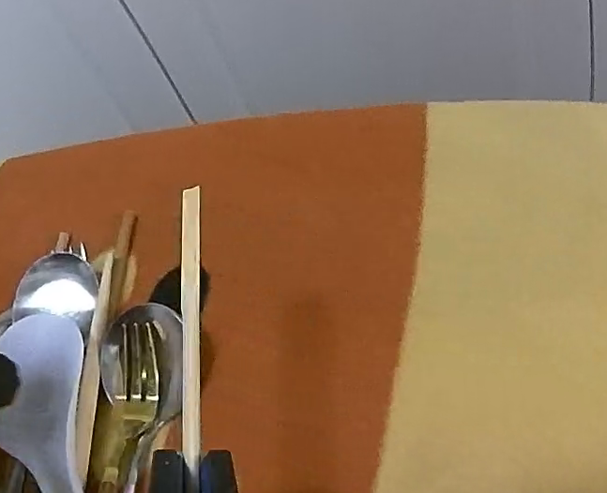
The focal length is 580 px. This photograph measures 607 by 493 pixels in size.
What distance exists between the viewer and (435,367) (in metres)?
0.17

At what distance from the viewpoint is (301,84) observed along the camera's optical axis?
1.952ft

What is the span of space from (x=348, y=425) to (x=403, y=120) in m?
0.14

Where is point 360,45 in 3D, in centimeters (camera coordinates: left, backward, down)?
(-6.1, -53.8, -19.4)

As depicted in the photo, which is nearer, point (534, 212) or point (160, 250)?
point (534, 212)

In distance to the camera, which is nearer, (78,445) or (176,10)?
(78,445)

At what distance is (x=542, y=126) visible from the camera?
0.22 metres

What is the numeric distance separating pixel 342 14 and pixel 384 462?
450mm

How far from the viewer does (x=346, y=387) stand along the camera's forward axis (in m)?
0.18

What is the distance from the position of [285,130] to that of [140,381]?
13.4 centimetres

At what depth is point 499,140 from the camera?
223 millimetres

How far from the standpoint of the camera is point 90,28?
57.3 cm

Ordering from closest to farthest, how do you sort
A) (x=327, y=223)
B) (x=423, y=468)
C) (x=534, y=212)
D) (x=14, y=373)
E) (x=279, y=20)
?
(x=423, y=468) < (x=14, y=373) < (x=534, y=212) < (x=327, y=223) < (x=279, y=20)

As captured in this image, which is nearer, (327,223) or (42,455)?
(42,455)

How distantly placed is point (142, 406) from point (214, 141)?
139 mm

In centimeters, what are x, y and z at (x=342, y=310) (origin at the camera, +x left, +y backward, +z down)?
(-1.3, -19.5, 2.1)

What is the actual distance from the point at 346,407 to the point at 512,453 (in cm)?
5.3

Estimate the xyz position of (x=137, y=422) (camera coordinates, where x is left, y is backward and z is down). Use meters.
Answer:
(0.056, -0.186, 0.060)

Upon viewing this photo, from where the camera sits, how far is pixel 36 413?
177 millimetres

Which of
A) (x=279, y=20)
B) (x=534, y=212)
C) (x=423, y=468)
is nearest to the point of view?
(x=423, y=468)

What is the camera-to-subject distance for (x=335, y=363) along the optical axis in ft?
0.60

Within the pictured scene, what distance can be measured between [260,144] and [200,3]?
1.115 feet

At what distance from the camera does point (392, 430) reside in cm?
16.4
